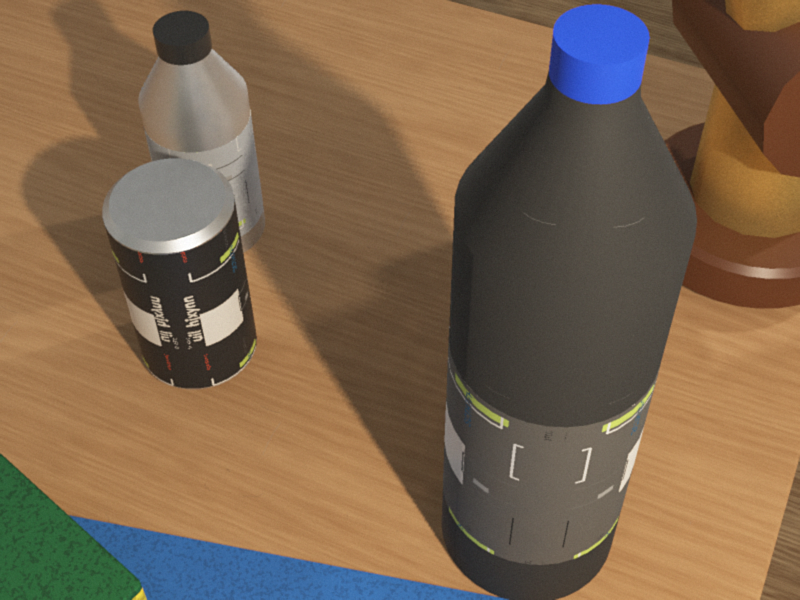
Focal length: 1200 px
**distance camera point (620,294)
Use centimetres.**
40.8 centimetres.

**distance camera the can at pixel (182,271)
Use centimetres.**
59.1 centimetres.

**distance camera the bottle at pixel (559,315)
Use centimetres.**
41.5 centimetres.

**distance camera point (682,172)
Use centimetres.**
73.0 centimetres.

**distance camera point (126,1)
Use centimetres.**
90.1 centimetres.

